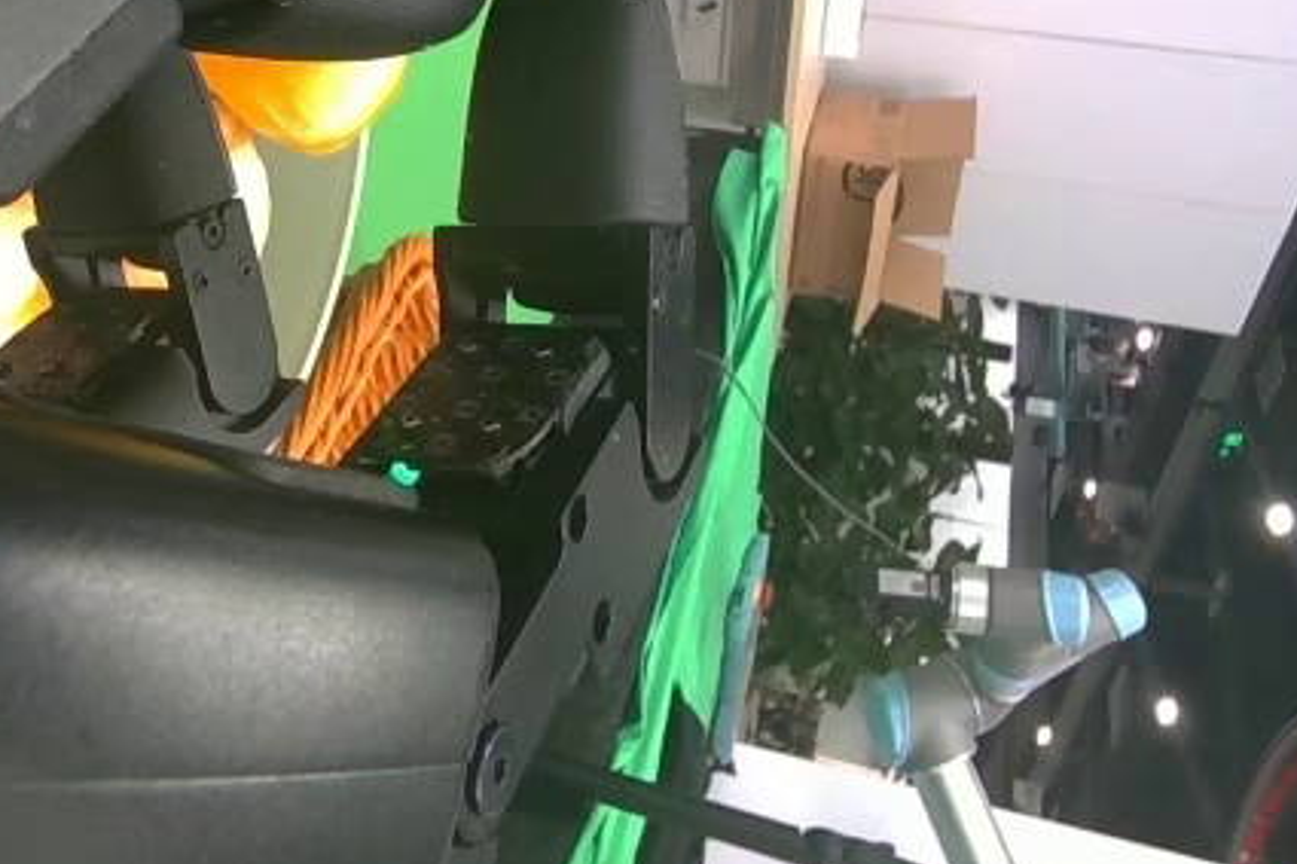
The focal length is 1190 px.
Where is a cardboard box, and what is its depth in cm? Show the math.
Location: (883, 154)
Opposite edges: (873, 311), (894, 98)
Size in pixels = sqrt((894 - 873)^2 + (311 - 98)^2) = 214 px
True size ≈ 44.0 cm
Depth = focal length * true size / size in pixels = 1190 * 44.0 / 214 = 244.7 cm
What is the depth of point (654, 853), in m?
1.105
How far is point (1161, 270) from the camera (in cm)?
262.9
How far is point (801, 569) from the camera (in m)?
4.204
